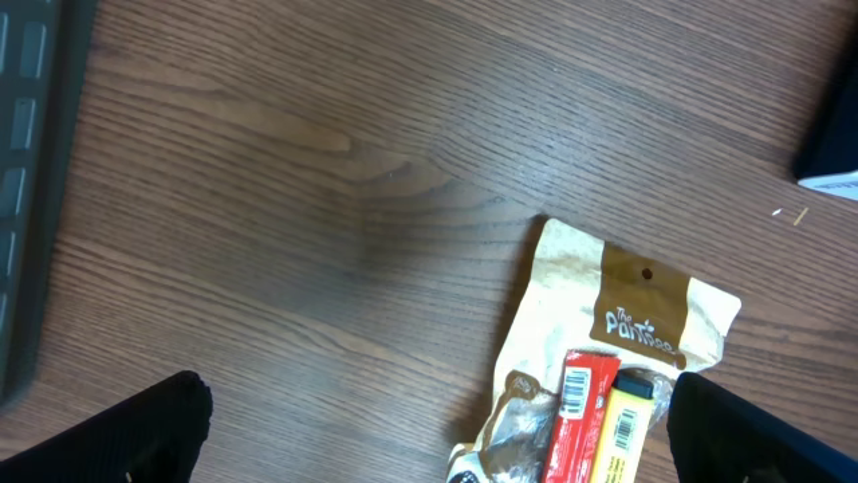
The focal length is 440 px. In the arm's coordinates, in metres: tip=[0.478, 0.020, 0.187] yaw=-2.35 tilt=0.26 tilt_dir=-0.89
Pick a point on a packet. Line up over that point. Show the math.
Packet: at (614, 306)
Going straight down, the gripper lands at: (420, 236)
Offset right in the picture ≈ 0.119 m
Offset up in the picture ≈ -0.036 m
Picture right, in the arm's axes = (cos(yaw), sin(yaw)) = (cos(-2.35), sin(-2.35)) = (-0.703, -0.711)
Picture up, in the arm's axes = (-sin(yaw), cos(yaw)) = (0.711, -0.703)
Move = offset right × picture right + offset up × picture up = 0.119 × (-0.703, -0.711) + (-0.036) × (0.711, -0.703) = (-0.109, -0.059) m
Goal = tip + move = (0.478, 0.020) + (-0.109, -0.059) = (0.369, -0.039) m
Distance to move = √((-0.109)² + (-0.059)²) = 0.124 m
Lined up to begin with (within 0.02 m)? 0.124 ≥ 0.02, so no
